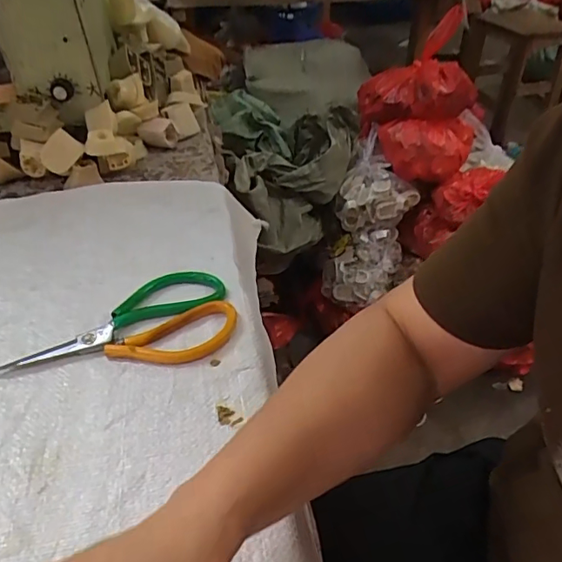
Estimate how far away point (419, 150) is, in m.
1.193
